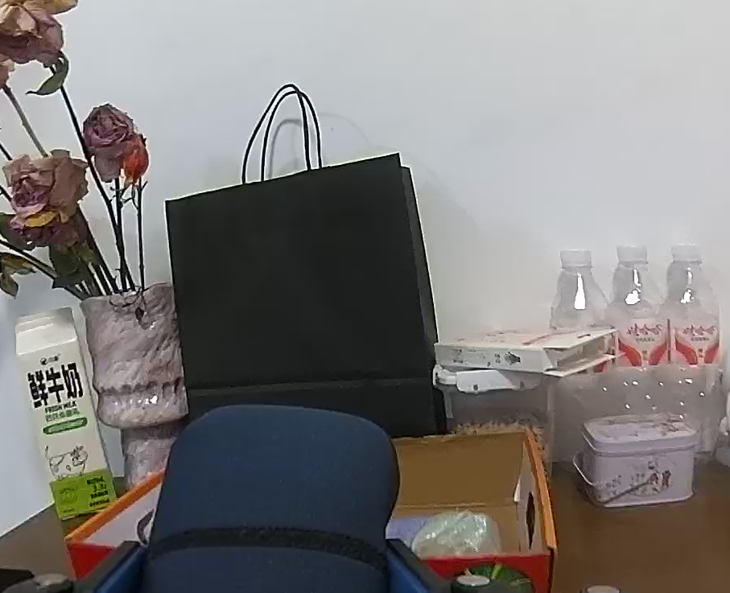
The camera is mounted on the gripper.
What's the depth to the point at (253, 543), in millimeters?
From the viewpoint of this photo, the point at (253, 543) is 112mm away.
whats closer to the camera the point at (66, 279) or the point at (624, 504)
Out of the point at (66, 279) and the point at (624, 504), closest to the camera is the point at (624, 504).
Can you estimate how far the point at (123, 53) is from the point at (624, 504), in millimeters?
From the point at (624, 504) to the point at (123, 53) it is 758mm.
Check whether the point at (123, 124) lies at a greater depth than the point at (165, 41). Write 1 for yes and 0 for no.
0
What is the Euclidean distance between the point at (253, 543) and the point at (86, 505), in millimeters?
As the crow flies, the point at (253, 543) to the point at (86, 505) is 572mm.
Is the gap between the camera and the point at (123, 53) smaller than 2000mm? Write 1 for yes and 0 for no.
1
